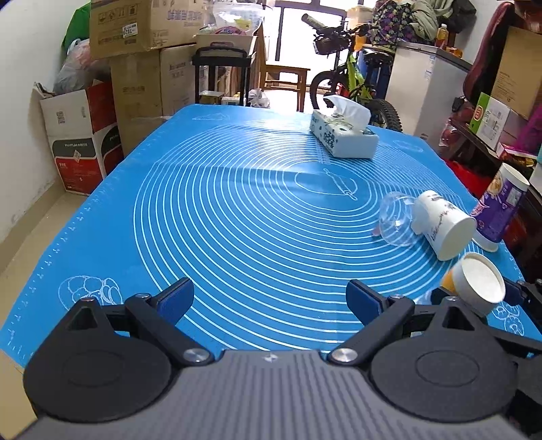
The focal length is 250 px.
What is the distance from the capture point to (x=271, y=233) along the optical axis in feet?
0.915

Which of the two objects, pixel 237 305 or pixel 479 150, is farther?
pixel 479 150

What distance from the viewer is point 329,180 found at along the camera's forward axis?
374mm

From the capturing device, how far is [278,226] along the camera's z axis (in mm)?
288

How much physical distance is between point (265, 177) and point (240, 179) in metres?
0.037

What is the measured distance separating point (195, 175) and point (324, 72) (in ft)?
5.043

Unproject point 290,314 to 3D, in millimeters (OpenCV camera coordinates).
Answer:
(16, 80, 206)

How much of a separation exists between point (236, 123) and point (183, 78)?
0.472m

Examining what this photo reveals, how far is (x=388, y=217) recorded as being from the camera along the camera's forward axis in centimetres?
30.1

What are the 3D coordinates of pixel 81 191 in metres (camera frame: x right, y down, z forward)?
(-0.909, -0.148, 0.959)

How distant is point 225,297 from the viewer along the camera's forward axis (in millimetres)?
213

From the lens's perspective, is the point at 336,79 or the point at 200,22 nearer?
the point at 200,22

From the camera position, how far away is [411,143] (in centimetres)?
56.9

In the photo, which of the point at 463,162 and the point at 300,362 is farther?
the point at 463,162

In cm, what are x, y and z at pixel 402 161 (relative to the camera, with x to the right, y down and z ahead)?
(27.1, -12.4, 46.5)

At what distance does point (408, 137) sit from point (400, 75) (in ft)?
4.141

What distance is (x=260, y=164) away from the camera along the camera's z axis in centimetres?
39.0

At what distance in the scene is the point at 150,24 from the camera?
50.2cm

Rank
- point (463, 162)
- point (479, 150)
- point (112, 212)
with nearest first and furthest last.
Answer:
1. point (112, 212)
2. point (479, 150)
3. point (463, 162)

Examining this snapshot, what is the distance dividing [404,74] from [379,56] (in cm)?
80.6

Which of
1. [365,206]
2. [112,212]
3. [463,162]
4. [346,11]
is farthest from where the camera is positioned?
[346,11]

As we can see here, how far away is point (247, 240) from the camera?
0.268 meters

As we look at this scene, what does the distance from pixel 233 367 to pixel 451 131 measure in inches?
58.99
